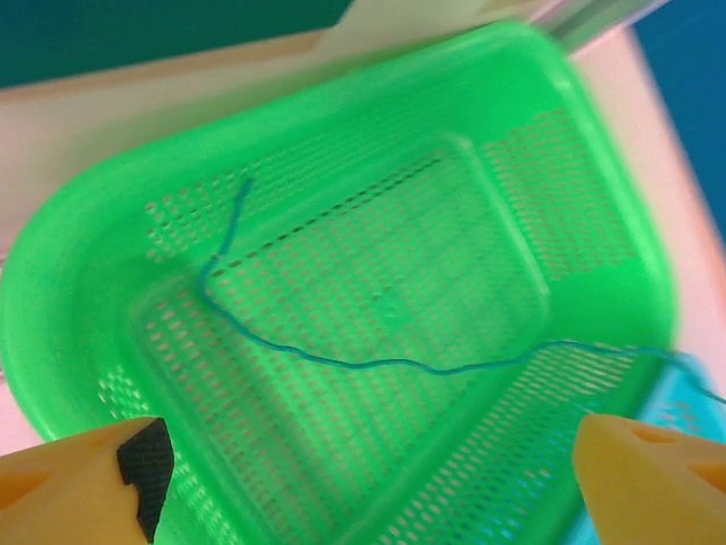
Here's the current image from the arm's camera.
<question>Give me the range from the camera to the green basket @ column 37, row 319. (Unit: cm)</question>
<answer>13.7</answer>
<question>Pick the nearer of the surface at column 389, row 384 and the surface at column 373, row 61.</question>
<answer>surface at column 373, row 61</answer>
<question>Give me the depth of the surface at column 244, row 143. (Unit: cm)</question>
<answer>17.8</answer>
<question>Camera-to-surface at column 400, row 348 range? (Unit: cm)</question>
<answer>31.4</answer>
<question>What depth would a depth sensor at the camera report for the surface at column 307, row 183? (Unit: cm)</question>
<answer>26.8</answer>
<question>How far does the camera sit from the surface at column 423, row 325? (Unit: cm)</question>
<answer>32.6</answer>
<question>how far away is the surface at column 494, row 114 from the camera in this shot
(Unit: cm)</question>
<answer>34.9</answer>
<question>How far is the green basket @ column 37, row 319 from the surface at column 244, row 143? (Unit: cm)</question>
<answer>9.3</answer>
